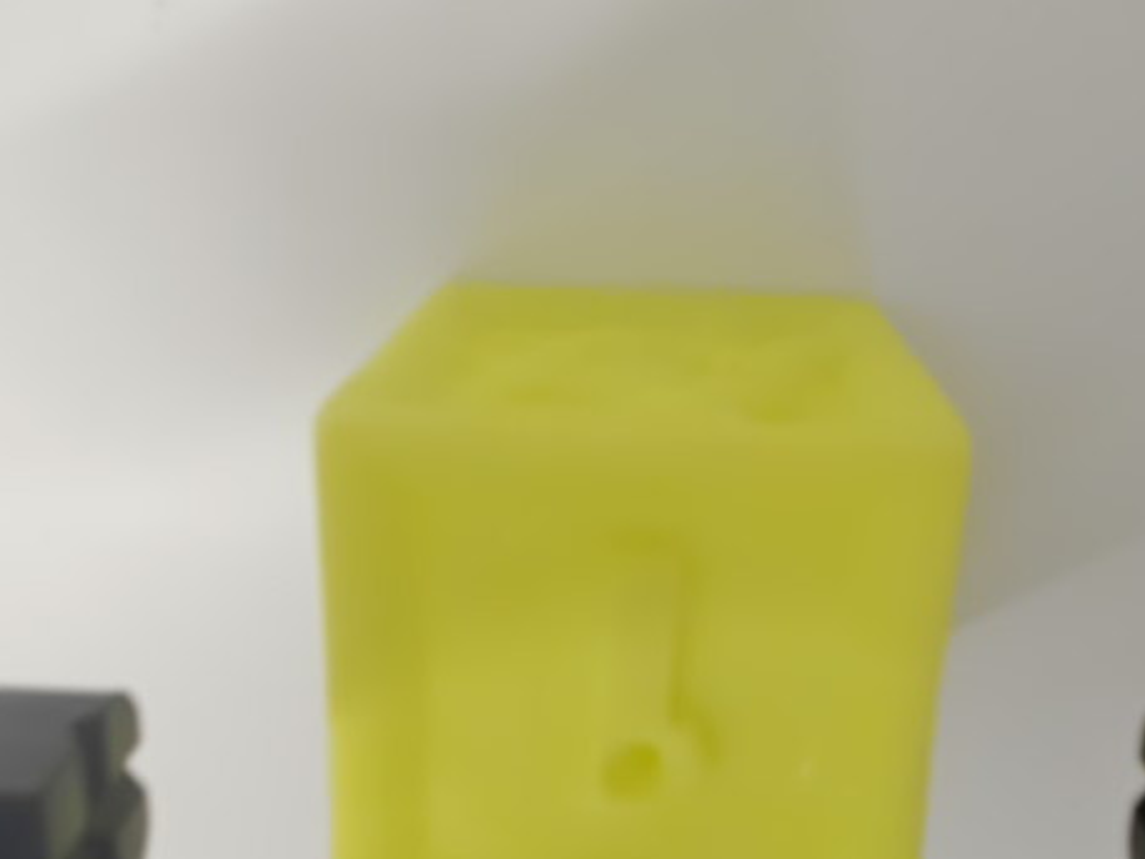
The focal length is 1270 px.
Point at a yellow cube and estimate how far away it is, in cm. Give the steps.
Position in the image: (645, 527)
Endpoints: (329, 618), (942, 642)
Apparent size = √((942 − 329)² + (642 − 618)²) = 613 px
True size ≈ 5.0 cm
Depth = focal length × true size / apparent size = 1270 × 5.0 / 613 = 10.4 cm
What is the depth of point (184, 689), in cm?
16.5
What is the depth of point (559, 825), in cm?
11.0
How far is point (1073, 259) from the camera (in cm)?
14.7
